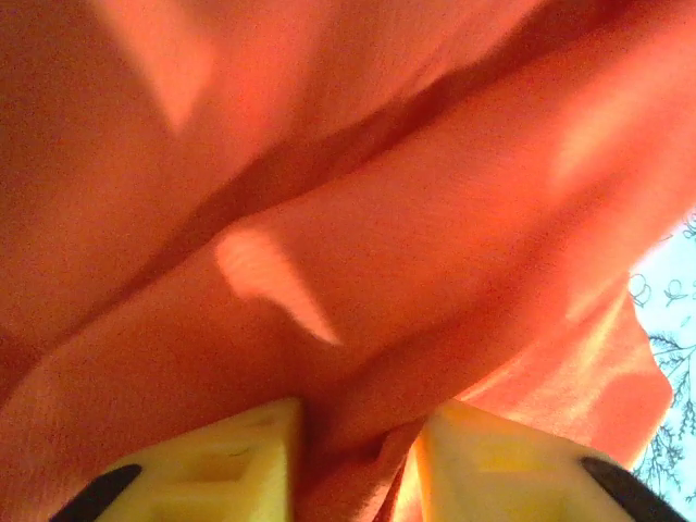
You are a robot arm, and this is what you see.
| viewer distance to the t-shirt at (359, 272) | 9 cm. |
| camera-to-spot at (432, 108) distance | 11 cm. |
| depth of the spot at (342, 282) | 9 cm. |
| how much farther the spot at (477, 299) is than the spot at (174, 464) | 4 cm. |
